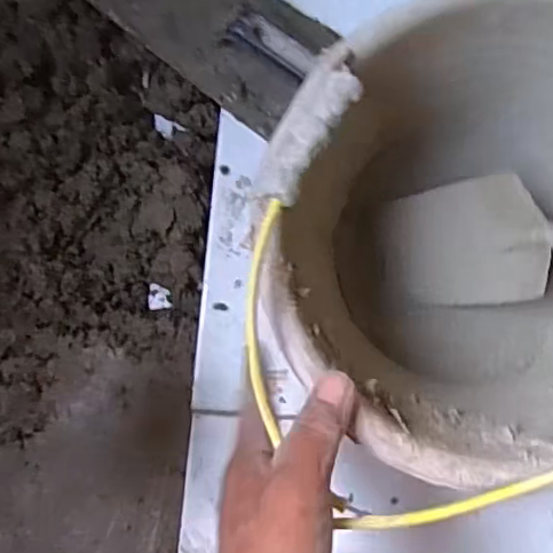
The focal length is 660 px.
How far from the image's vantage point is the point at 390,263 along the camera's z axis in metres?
0.497

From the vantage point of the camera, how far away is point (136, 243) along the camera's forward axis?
1.838 ft

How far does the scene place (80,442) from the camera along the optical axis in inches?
21.26

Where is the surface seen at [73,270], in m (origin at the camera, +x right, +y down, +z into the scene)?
(-0.166, -0.007, 0.557)

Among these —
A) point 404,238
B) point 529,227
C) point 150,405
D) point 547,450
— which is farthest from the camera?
point 150,405

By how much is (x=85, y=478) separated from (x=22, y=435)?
2.33 inches

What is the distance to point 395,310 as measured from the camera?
0.501 meters

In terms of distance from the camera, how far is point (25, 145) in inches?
21.70

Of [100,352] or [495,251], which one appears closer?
[495,251]

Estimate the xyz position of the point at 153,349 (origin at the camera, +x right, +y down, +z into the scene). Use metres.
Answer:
(-0.098, 0.057, 0.549)

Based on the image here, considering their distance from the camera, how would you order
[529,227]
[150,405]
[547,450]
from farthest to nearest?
[150,405] > [529,227] > [547,450]

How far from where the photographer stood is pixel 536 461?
12.93 inches

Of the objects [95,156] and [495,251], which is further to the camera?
[95,156]

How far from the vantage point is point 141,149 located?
0.570m

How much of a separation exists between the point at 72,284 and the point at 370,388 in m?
0.297

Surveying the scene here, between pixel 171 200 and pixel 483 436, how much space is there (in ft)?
1.007

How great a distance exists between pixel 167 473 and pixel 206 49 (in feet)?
1.134

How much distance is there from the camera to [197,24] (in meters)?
0.553

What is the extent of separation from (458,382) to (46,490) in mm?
323

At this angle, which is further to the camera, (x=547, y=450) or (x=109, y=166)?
(x=109, y=166)

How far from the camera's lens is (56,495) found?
1.764ft

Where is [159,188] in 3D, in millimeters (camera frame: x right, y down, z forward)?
(-96, -75, 550)

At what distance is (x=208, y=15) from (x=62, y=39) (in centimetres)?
12.7
